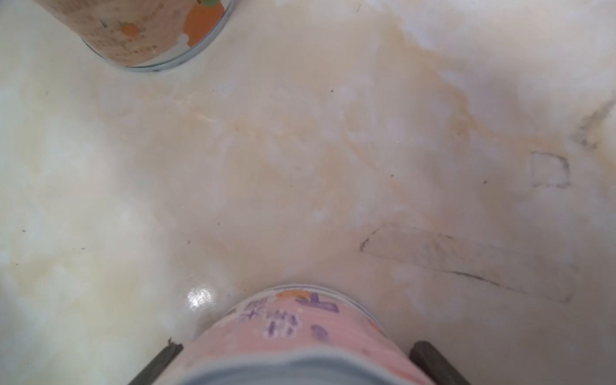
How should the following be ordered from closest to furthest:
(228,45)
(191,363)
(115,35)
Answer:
(191,363) → (115,35) → (228,45)

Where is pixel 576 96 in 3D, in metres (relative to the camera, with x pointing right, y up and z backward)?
(0.093, 0.031, -0.107)

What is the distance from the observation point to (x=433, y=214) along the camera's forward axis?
105mm

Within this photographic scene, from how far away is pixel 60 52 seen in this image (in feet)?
0.394

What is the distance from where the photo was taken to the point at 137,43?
0.100 meters

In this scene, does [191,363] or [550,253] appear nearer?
[191,363]

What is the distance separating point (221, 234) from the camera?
0.108 m

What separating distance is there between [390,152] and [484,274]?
50mm

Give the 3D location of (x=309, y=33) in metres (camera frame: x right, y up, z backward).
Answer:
(0.000, 0.058, -0.115)

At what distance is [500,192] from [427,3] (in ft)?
0.232

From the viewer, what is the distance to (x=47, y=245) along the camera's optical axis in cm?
11.1

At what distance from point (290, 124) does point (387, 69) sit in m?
0.041

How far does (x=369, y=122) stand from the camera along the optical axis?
11.0cm

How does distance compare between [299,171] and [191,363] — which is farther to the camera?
[299,171]

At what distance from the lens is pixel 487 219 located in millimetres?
104

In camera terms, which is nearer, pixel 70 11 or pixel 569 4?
pixel 70 11

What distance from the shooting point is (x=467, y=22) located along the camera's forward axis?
0.112m

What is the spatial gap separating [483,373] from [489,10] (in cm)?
11.9

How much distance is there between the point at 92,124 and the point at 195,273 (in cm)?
7.2

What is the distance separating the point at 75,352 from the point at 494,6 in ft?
0.646

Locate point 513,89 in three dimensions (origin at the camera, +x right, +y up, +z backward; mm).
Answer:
(73, 34, -109)

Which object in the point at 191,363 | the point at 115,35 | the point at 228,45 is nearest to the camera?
the point at 191,363

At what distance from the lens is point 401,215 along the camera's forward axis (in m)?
0.106
